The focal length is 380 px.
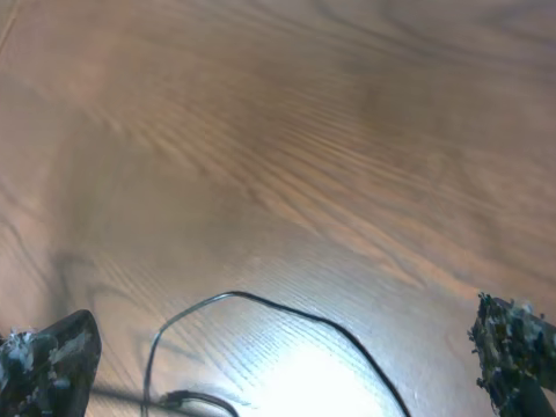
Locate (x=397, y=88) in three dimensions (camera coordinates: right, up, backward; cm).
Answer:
(11.7, 11.7, -36.6)

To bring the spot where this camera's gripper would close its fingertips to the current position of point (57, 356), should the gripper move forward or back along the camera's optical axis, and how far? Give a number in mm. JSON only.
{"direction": "back", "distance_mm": 17}

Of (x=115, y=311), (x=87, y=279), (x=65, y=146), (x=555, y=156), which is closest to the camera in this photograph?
(x=555, y=156)

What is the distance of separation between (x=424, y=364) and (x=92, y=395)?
0.416 meters

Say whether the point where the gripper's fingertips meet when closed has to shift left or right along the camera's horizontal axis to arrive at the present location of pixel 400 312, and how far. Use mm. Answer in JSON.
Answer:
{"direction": "right", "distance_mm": 107}

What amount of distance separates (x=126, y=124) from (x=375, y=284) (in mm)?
421

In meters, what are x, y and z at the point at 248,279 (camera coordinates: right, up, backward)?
(-0.032, -0.076, -0.405)

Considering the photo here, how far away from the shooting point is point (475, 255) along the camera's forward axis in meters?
0.308

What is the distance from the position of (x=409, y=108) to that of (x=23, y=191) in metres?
0.645

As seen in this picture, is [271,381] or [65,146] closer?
[271,381]

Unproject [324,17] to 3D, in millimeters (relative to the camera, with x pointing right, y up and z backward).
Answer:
(53, 215, -422)

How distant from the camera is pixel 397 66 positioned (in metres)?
0.370

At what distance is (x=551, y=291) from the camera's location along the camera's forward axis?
280 millimetres

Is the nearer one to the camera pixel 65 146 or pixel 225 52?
pixel 225 52

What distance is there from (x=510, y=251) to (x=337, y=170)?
166mm

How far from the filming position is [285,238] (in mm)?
393

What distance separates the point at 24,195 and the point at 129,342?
0.363m

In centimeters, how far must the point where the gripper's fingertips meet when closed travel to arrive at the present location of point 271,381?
30.8

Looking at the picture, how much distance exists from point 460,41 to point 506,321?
342mm

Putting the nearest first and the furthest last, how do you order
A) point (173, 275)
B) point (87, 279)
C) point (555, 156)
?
point (555, 156) < point (173, 275) < point (87, 279)

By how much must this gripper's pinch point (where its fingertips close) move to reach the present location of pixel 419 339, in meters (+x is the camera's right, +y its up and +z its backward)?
(0.120, -0.076, -0.221)

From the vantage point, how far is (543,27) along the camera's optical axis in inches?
12.44

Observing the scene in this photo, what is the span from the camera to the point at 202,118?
0.481 metres

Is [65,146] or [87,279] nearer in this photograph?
[87,279]

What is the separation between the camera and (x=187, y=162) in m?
0.479

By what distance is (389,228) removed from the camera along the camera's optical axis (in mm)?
345

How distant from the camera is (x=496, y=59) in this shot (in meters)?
0.329
